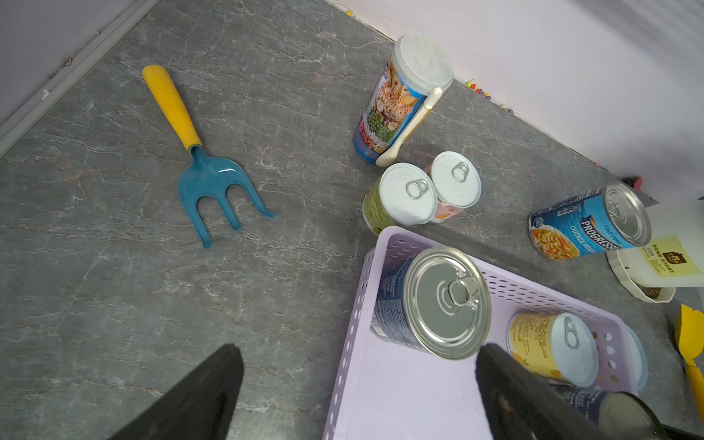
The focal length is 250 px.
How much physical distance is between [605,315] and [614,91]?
39.0cm

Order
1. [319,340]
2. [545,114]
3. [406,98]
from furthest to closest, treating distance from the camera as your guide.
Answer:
1. [545,114]
2. [319,340]
3. [406,98]

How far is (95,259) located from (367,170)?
0.307 m

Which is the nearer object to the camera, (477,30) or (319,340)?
(319,340)

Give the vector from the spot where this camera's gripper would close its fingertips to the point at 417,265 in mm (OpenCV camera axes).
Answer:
(51, -13, 109)

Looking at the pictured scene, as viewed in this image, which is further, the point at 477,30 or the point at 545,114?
the point at 545,114

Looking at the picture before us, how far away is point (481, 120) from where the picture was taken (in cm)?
46.4

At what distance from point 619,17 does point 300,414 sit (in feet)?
2.160

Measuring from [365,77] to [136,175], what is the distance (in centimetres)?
33.8

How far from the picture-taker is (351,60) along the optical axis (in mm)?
408

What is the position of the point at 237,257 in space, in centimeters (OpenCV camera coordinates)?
(-12.8, 4.2, 27.0)

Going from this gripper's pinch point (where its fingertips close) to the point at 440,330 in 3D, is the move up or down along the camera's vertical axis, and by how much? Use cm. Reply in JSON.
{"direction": "down", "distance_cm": 3.3}

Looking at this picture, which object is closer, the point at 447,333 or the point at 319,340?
the point at 447,333

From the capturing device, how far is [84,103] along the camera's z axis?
0.269m

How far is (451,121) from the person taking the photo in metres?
0.439

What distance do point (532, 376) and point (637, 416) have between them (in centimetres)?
31.1

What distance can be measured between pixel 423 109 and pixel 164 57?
32.9 centimetres

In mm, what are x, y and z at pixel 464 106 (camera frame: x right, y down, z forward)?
(204, -193, 461)

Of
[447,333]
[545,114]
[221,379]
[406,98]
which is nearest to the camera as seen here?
[221,379]

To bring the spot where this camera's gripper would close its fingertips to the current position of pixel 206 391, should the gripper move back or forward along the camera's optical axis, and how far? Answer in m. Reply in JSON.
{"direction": "back", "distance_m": 0.019}

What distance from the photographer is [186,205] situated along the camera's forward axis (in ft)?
0.867

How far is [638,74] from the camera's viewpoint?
1.363 ft

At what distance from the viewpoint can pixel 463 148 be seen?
1.405 feet

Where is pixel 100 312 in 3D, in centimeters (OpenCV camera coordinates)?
(-23.1, 8.2, 22.3)

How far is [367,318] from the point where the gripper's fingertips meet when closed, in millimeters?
123

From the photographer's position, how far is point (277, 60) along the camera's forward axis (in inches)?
14.31

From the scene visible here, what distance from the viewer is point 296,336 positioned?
10.45 inches
